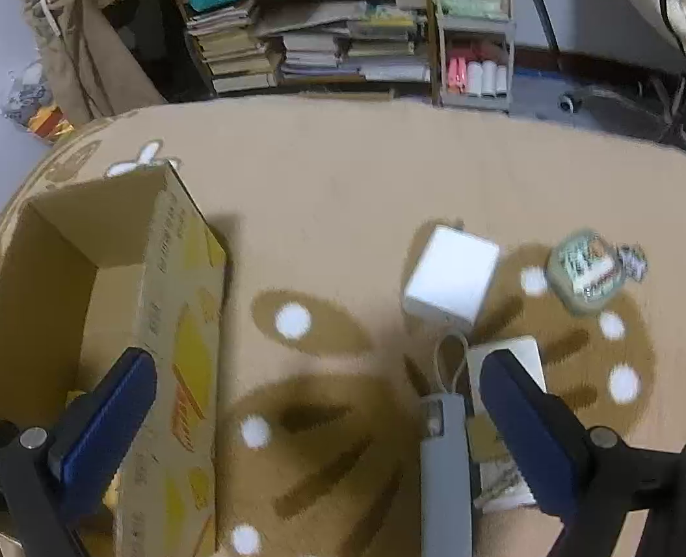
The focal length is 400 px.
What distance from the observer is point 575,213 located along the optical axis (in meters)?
0.298

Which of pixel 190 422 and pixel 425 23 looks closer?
pixel 190 422

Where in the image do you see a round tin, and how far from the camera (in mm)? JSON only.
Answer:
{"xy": [588, 277], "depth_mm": 240}

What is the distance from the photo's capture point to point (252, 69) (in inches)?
39.78

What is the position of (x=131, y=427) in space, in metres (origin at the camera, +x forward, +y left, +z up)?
(0.089, 0.054, -0.041)

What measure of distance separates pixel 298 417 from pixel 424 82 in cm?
99.3

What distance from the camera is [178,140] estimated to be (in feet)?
1.419

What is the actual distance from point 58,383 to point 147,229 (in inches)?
5.91

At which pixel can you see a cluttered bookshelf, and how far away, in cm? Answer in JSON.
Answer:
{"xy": [320, 22], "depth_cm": 88.0}

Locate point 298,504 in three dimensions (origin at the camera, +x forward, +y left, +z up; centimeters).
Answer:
(22.4, 2.6, -14.4)

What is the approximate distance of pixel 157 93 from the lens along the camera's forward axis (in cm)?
102.4

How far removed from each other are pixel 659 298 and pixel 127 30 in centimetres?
134.0

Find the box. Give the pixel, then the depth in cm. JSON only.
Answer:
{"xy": [183, 326], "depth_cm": 22.8}

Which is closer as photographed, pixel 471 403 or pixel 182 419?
pixel 182 419

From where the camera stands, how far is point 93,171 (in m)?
0.436

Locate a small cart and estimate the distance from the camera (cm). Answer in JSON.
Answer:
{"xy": [471, 22], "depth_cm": 75.4}

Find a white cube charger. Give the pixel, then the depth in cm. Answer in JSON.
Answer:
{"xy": [449, 277], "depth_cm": 26.2}

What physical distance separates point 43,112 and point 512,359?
1353 millimetres

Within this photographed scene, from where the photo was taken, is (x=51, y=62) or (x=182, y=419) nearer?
(x=182, y=419)

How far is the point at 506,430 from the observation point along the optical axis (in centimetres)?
9.3

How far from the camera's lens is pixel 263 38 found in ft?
3.083

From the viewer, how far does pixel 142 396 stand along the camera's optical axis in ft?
0.319

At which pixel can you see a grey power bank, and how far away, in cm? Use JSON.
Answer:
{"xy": [445, 483], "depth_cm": 20.2}
